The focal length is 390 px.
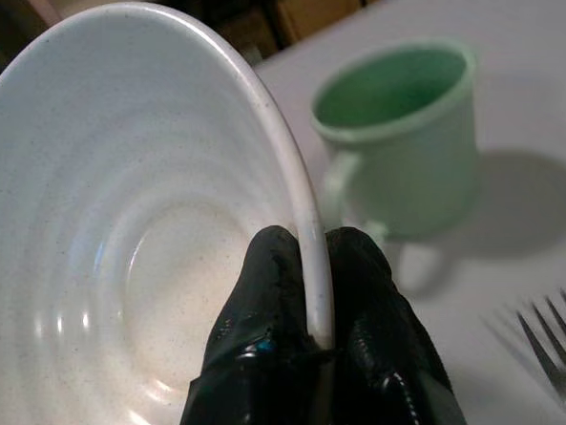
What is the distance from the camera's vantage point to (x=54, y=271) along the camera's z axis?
0.521 feet

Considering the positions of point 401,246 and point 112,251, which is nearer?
point 112,251

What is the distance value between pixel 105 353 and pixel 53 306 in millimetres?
31

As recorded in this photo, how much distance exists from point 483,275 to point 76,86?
0.662 feet

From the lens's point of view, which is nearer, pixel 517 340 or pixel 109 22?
pixel 109 22

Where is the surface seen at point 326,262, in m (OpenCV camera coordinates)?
(0.007, 0.008, 0.066)

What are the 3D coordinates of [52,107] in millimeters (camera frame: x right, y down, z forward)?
(-84, -39, 140)

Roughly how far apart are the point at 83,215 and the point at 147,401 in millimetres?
77

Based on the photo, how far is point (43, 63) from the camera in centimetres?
13.0

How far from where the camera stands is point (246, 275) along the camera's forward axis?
72mm

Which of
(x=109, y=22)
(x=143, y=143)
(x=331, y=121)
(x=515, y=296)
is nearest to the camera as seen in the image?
(x=109, y=22)

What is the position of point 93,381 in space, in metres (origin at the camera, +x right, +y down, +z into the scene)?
(-0.074, 0.065, 0.148)

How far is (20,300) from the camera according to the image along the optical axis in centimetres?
15.6

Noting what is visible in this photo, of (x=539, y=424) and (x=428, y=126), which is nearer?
(x=539, y=424)

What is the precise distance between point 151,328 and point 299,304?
0.10 meters

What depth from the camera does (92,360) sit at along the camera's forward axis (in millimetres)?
151

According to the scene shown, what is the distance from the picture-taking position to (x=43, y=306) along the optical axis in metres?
0.16

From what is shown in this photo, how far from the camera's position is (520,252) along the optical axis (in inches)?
7.84

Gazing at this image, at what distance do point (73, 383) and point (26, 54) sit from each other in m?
0.12

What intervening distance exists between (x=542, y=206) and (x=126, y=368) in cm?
22.2

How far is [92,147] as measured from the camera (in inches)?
5.87

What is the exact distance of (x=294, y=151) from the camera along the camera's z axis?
0.07 metres

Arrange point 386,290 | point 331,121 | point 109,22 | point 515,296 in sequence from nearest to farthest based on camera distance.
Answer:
point 386,290 < point 109,22 < point 515,296 < point 331,121
